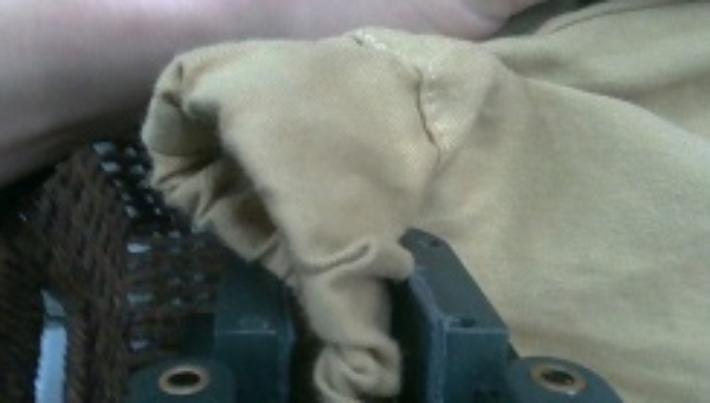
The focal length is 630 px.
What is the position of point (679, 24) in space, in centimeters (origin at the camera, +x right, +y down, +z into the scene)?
(6.1, -3.3, 13.0)

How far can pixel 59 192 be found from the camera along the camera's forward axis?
210 millimetres

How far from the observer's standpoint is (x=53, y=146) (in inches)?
6.69

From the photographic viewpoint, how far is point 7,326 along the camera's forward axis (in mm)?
155

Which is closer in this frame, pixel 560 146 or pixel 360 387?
pixel 360 387

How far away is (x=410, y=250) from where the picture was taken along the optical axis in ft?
0.311

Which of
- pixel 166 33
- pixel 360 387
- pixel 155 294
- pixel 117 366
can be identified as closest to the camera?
pixel 360 387

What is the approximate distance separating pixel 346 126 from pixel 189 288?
21.1 cm

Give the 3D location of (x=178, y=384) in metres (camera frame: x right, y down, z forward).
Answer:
(-0.020, 0.021, 0.068)

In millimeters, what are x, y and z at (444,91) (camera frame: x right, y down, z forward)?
(13, -16, 98)

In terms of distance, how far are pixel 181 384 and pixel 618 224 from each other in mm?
89

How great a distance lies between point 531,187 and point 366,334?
0.182 feet

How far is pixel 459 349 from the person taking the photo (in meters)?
0.075

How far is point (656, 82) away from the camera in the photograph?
128 mm

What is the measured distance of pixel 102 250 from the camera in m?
0.245

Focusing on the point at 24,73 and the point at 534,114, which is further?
the point at 24,73

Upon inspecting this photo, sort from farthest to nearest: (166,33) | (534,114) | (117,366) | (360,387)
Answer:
(117,366) > (166,33) > (534,114) > (360,387)

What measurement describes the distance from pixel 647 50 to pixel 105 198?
21.2cm

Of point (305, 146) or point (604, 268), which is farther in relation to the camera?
point (604, 268)

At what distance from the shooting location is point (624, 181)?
123 mm

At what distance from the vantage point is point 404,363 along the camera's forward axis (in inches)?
3.31

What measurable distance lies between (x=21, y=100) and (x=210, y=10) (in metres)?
0.055
